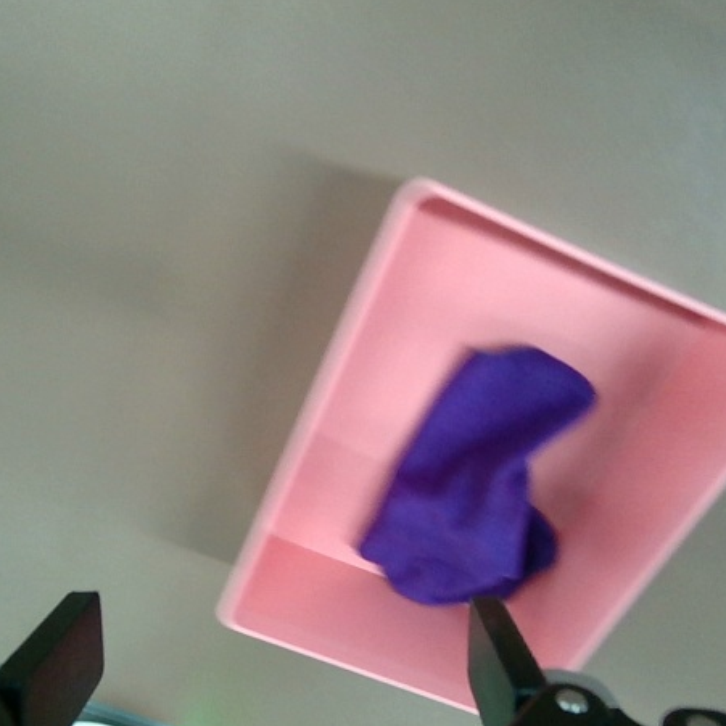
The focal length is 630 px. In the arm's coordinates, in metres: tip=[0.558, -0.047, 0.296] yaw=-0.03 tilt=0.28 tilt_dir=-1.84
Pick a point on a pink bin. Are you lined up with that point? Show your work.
Pink bin: at (696, 383)
Going straight down, the gripper lands at: (342, 309)
Gap right in the image ≈ 0.236 m
Gap up in the image ≈ -0.038 m
Image right, in the arm's axes = (cos(yaw), sin(yaw)) = (cos(-0.03), sin(-0.03)) = (1.000, -0.030)
Image up, in the arm's axes = (-sin(yaw), cos(yaw)) = (0.030, 1.000)
Move = gap right · image right + gap up · image up = 0.236 · (1.000, -0.030) + (-0.038) · (0.030, 1.000) = (0.235, -0.045) m
Goal = tip + move = (0.558, -0.047) + (0.235, -0.045) = (0.793, -0.092) m
Distance to move = √(0.235² + (-0.045)²) = 0.239 m
Lined up (within 0.02 m)? 0.239 ≥ 0.02, so no
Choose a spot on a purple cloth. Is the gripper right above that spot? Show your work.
Purple cloth: at (456, 532)
Going straight down, the gripper lands at: (342, 309)
Gap right in the image ≈ 0.087 m
Gap up in the image ≈ -0.160 m
Image right, in the arm's axes = (cos(yaw), sin(yaw)) = (cos(-0.03), sin(-0.03)) = (1.000, -0.030)
Image up, in the arm's axes = (-sin(yaw), cos(yaw)) = (0.030, 1.000)
Move = gap right · image right + gap up · image up = 0.087 · (1.000, -0.030) + (-0.160) · (0.030, 1.000) = (0.082, -0.163) m
Goal = tip + move = (0.558, -0.047) + (0.082, -0.163) = (0.640, -0.210) m
Distance to move = √(0.082² + (-0.163)²) = 0.182 m
Lined up (within 0.02 m)? 0.182 ≥ 0.02, so no
